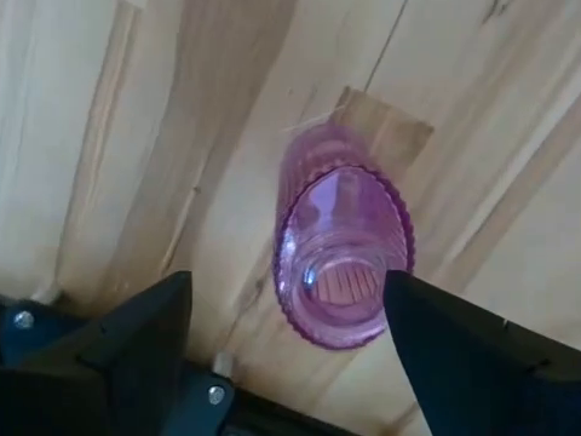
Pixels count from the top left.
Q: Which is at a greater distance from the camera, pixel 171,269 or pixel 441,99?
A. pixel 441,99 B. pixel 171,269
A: B
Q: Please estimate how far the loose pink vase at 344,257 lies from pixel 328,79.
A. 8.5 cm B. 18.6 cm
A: A
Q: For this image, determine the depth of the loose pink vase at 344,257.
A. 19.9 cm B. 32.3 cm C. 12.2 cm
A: C
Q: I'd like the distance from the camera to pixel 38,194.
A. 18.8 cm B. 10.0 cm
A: A
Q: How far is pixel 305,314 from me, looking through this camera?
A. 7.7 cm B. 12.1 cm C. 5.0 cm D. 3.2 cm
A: B
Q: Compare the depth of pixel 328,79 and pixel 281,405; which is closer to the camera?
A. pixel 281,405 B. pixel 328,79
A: B
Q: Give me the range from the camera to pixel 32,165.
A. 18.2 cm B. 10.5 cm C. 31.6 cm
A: A
